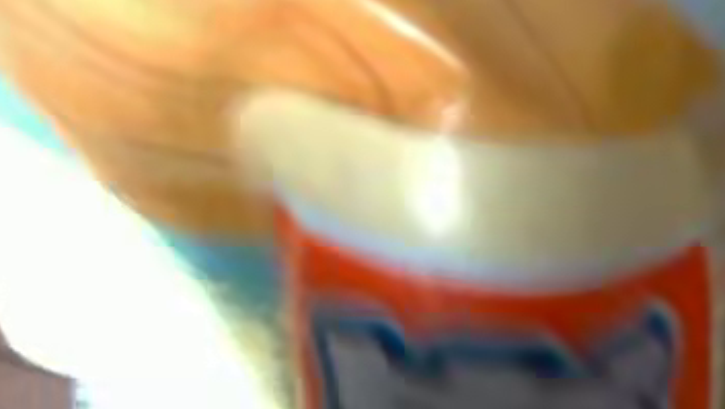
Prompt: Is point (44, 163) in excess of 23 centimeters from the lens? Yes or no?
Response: No

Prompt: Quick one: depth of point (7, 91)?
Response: 10.8 centimeters

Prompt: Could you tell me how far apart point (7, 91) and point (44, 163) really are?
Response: 1.2 centimeters

